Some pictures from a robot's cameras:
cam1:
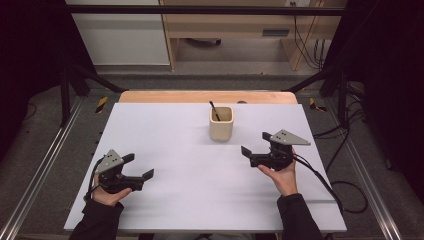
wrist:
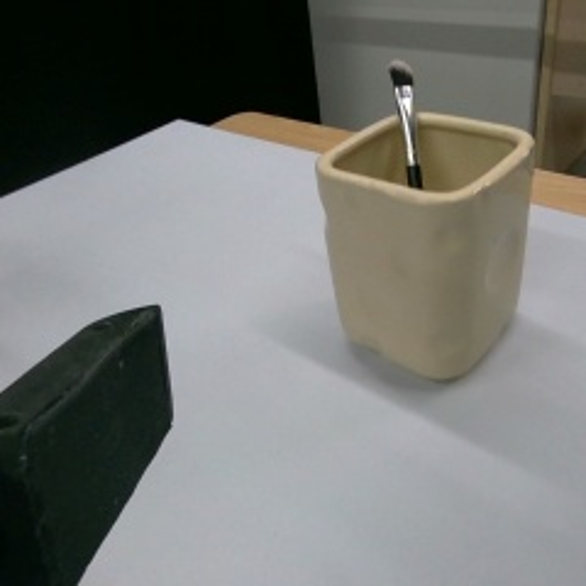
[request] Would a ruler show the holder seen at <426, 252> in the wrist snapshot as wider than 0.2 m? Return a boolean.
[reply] False
